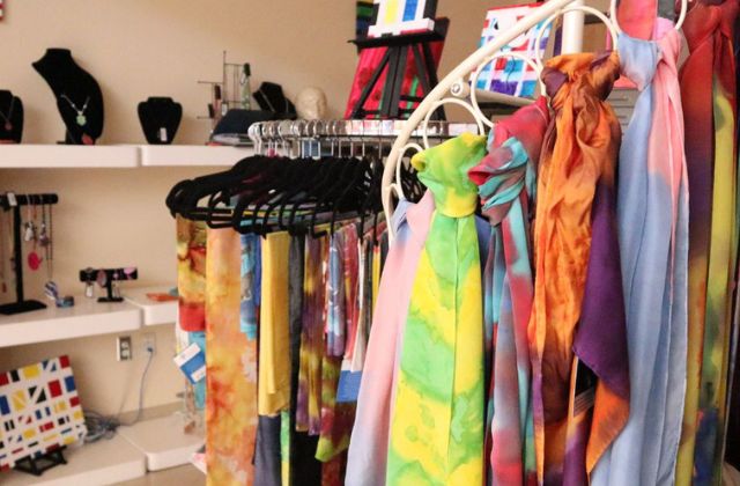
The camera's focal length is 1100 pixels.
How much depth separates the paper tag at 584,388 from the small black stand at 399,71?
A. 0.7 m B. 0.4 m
A

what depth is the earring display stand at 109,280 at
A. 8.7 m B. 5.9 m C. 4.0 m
C

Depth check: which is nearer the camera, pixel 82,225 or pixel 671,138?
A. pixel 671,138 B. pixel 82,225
A

